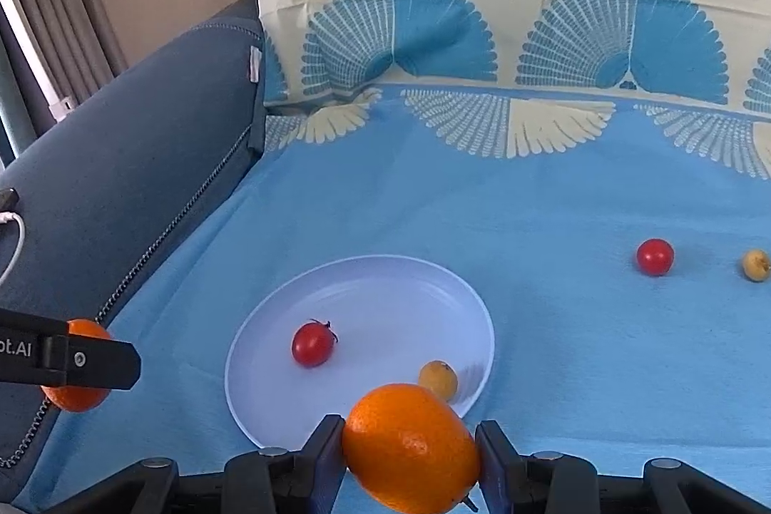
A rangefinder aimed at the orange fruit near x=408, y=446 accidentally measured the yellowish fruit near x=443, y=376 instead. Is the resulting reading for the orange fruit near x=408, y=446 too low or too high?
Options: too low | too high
too high
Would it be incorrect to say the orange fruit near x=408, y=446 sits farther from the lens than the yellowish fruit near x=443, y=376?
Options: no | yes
yes
